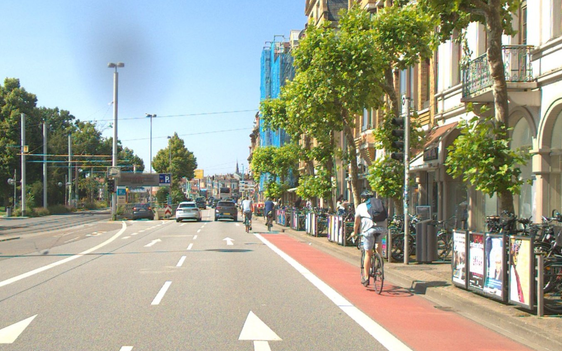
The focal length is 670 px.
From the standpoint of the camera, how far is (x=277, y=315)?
9054 millimetres

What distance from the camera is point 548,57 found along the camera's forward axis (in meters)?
18.3

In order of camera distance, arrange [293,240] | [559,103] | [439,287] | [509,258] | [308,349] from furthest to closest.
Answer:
[293,240] > [559,103] > [439,287] > [509,258] > [308,349]

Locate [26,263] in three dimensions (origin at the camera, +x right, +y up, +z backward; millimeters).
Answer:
(-6746, -2218, -17455)

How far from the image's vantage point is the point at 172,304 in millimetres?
9992

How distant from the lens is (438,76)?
26.9m

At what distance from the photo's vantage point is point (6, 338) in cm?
741

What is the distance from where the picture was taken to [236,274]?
14.1 m

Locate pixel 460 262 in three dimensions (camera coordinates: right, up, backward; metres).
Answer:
(3.11, -1.45, -11.82)

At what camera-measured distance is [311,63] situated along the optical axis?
21772 mm

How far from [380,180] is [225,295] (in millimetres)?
10804

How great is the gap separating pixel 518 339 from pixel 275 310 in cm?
324

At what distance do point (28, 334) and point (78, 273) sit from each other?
7168 millimetres

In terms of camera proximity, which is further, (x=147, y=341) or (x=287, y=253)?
(x=287, y=253)

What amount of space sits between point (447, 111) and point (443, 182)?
266 centimetres

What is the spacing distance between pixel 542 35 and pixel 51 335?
15.6 meters

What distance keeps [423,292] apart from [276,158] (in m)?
43.9

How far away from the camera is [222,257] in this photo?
18415 mm

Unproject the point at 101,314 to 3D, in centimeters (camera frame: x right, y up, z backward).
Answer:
(-244, -181, -900)

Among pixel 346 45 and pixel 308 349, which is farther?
pixel 346 45

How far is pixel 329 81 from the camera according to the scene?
65.0ft

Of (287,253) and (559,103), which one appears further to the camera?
(287,253)

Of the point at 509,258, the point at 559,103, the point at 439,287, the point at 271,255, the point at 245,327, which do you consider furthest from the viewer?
the point at 271,255
